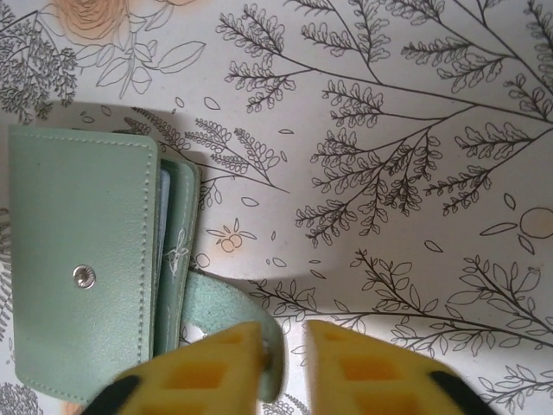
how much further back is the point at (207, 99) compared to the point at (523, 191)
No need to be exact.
1 in
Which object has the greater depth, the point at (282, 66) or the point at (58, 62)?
the point at (58, 62)
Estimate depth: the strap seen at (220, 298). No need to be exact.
5 in
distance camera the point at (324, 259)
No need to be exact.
4 in
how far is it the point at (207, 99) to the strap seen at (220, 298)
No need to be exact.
3 in
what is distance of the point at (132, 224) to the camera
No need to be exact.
4 in
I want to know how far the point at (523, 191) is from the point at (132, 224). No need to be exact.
5 in
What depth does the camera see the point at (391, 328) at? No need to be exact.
4 in
